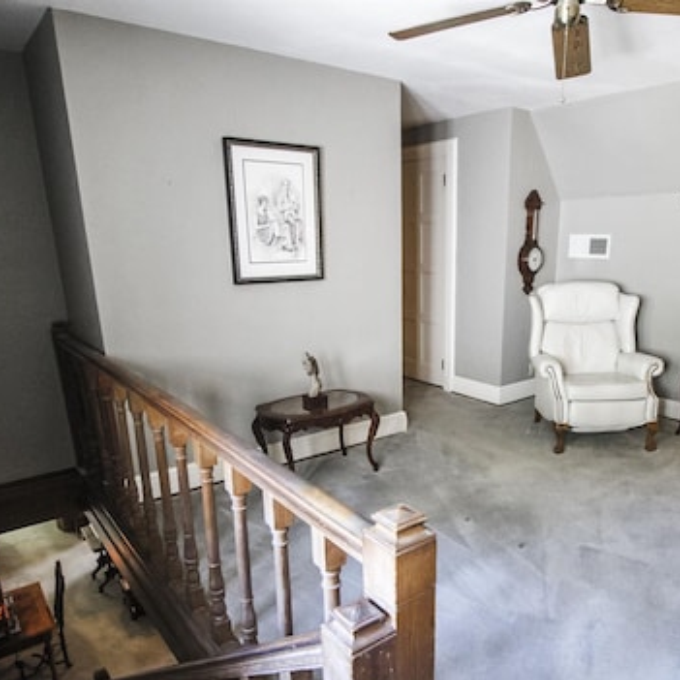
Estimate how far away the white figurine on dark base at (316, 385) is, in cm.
332.2
